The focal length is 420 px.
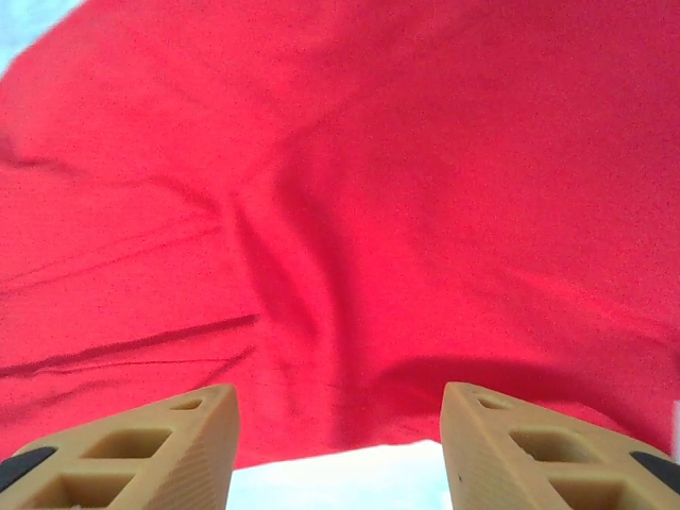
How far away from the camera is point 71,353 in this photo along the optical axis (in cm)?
24.9

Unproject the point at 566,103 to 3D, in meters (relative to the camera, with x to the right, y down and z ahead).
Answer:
(0.088, -0.057, 0.159)

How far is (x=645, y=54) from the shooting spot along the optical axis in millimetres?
150

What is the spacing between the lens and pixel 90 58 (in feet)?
0.731

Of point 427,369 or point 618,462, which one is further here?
point 427,369

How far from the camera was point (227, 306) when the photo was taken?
0.692 ft

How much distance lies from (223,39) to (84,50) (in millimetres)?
87

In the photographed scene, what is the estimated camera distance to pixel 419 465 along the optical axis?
0.632ft

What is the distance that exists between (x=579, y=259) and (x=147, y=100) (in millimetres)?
214

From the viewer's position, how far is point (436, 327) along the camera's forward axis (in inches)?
6.99

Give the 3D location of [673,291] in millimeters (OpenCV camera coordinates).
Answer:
(123, 14, 152)

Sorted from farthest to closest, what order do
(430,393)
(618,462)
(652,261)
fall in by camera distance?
(430,393), (652,261), (618,462)

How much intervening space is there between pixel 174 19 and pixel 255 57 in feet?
0.162

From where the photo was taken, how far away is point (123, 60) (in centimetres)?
21.6

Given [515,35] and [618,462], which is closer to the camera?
[618,462]

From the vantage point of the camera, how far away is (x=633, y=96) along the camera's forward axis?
153mm

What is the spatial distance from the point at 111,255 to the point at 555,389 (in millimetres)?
229

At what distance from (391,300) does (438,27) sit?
4.53 inches

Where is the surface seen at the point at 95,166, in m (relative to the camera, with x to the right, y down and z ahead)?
(-0.133, -0.047, 0.228)

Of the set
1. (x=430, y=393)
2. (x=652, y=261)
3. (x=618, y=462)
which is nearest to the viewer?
(x=618, y=462)

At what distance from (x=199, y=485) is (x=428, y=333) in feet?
0.421

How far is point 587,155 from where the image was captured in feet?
0.522

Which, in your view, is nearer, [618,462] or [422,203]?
[618,462]
